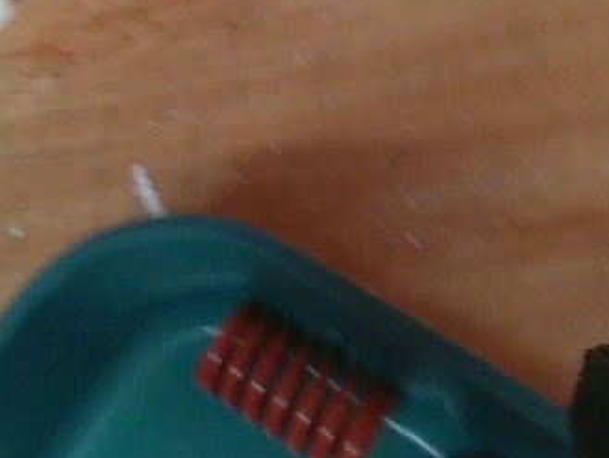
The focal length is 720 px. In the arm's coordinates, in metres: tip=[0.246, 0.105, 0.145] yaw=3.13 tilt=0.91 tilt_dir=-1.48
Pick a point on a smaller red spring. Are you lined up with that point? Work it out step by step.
Smaller red spring: at (280, 379)
Spot straight below the gripper: (325, 427)
Offset right in the image: about -0.012 m
Offset up in the image: about 0.012 m
Image right, in the arm's axes = (cos(yaw), sin(yaw)) = (cos(3.13), sin(3.13)) = (-1.000, 0.012)
Image up, in the arm's axes = (-sin(yaw), cos(yaw)) = (-0.012, -1.000)
Move = offset right * image right + offset up * image up = -0.012 * (-1.000, 0.012) + 0.012 * (-0.012, -1.000) = (0.012, -0.012) m
Goal = tip + move = (0.246, 0.105) + (0.012, -0.012) = (0.258, 0.093) m
Distance to move = sqrt(0.012^2 + (-0.012)^2) = 0.017 m
Lined up (within 0.02 m)? 0.017 < 0.02, so yes
